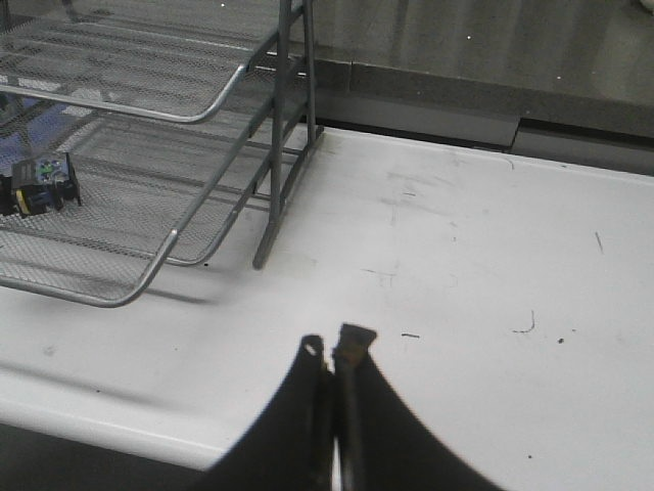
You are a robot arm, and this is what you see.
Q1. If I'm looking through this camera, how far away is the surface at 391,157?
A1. 64.9 centimeters.

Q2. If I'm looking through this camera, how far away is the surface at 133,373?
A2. 38.2 centimeters.

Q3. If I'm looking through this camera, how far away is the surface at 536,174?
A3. 63.9 centimeters.

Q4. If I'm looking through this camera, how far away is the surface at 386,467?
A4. 6.5 centimeters.

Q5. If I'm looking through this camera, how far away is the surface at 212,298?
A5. 44.5 centimeters.

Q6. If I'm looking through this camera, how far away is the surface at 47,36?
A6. 47.7 centimeters.

